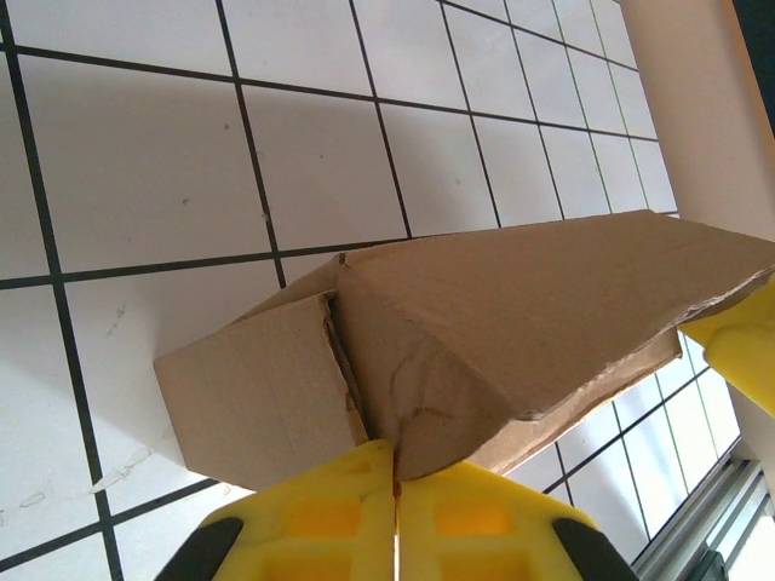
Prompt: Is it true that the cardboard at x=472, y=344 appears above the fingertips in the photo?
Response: Yes.

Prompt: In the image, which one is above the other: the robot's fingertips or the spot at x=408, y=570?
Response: In the image, the robot's fingertips are above the spot at x=408, y=570.

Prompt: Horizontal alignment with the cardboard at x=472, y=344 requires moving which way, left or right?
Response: My answer: right.

